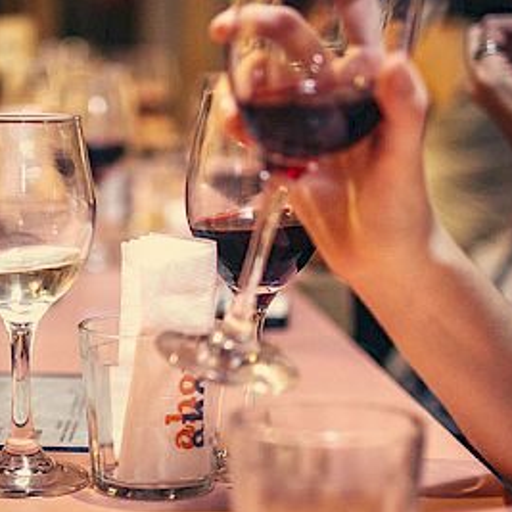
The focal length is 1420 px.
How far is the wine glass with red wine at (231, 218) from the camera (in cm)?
121.3
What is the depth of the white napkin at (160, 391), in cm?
105.2
